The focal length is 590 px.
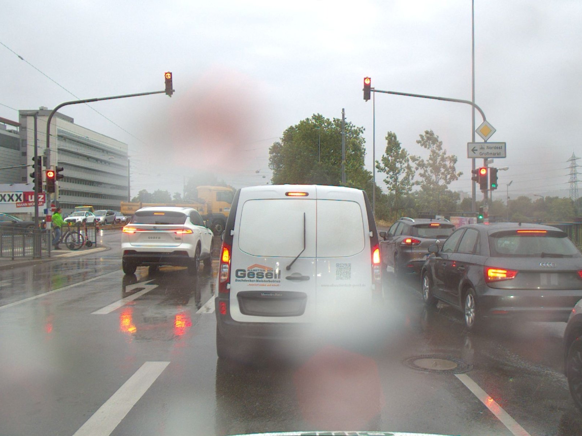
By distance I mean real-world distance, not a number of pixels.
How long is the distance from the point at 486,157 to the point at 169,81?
12.6 meters

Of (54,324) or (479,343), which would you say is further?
(54,324)

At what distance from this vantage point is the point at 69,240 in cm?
2364

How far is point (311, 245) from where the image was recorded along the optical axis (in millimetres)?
5750

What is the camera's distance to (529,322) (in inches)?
281

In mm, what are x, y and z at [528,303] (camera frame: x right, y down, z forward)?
(2917, 1003, 7106)

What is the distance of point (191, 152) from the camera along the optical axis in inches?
562

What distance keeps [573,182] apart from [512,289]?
55.3 feet

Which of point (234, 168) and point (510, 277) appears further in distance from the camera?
point (510, 277)

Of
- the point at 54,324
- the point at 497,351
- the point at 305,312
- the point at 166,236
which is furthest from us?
the point at 54,324

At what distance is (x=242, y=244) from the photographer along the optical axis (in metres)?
5.77

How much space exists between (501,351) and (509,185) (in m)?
16.9

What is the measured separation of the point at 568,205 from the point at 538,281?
16.7 metres

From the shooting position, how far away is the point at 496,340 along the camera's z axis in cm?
714

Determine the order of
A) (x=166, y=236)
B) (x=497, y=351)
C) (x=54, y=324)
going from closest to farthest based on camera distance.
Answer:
(x=497, y=351)
(x=166, y=236)
(x=54, y=324)

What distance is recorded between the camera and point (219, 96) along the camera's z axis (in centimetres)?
592

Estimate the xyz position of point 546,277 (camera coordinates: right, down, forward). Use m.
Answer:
(3.19, 0.71, 7.20)

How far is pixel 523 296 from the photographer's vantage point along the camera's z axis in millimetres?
7142

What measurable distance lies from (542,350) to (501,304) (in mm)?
698

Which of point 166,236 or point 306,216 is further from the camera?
point 166,236

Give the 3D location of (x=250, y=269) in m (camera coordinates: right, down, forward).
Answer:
(-0.40, 0.48, 5.79)

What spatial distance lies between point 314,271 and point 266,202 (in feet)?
2.66

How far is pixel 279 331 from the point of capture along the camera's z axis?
569 centimetres
